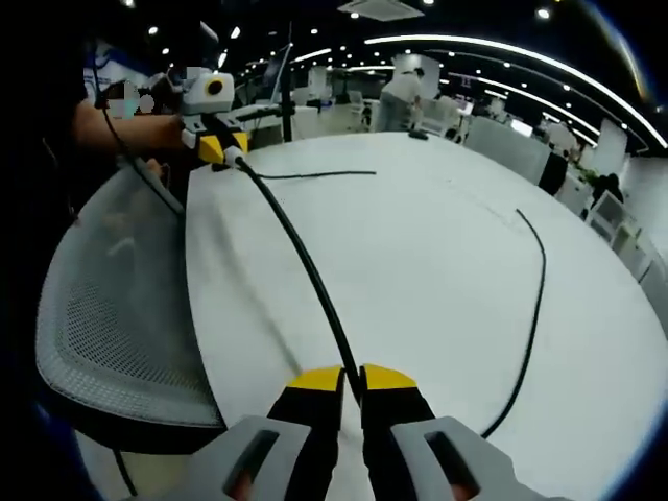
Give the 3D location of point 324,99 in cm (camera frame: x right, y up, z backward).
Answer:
(-47.1, 424.8, -481.5)

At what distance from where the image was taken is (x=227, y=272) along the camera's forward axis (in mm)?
255

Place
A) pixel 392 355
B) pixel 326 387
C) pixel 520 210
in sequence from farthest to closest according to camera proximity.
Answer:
pixel 520 210 > pixel 392 355 > pixel 326 387

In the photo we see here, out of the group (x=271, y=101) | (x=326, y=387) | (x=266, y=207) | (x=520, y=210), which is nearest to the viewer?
(x=326, y=387)

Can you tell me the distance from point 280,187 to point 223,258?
219mm

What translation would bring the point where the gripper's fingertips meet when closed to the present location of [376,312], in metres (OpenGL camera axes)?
(0.032, 0.005, -0.098)

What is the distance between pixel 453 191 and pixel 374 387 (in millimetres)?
504

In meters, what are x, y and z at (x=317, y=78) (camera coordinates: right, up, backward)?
(-0.633, 4.765, -4.426)

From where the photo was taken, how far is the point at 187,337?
19.4 cm

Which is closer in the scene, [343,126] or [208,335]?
[208,335]

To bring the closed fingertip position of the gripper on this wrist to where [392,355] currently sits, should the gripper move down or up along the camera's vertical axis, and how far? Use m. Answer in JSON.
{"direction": "down", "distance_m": 0.029}

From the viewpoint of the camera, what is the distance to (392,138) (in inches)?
33.02

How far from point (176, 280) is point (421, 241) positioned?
363 millimetres

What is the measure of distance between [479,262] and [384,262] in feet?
0.49

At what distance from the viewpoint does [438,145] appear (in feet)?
2.75

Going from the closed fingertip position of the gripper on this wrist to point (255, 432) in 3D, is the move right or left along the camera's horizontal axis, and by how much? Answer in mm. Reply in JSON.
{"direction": "left", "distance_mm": 29}

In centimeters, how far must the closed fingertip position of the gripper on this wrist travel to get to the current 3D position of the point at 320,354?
7.2

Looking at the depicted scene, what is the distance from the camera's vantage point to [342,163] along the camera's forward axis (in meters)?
0.54

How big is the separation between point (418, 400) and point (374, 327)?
0.14m

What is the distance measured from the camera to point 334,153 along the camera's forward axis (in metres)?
0.60

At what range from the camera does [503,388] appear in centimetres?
14.9

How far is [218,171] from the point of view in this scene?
20.65 inches

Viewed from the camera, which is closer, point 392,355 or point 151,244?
point 392,355

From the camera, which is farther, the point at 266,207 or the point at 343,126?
the point at 343,126

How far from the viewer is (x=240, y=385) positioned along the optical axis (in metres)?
0.16

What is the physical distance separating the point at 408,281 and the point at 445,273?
0.183ft

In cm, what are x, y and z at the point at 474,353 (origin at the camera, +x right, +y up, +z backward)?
(13.7, -9.8, -18.3)
